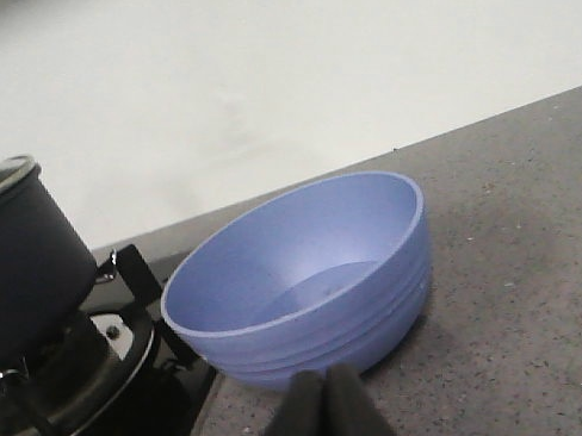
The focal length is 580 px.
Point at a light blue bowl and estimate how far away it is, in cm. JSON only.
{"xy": [311, 279], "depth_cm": 38.3}
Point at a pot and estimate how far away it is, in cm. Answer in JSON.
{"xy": [19, 269], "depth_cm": 34.1}
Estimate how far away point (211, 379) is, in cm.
36.5
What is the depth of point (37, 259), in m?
0.353
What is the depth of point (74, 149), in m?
0.627
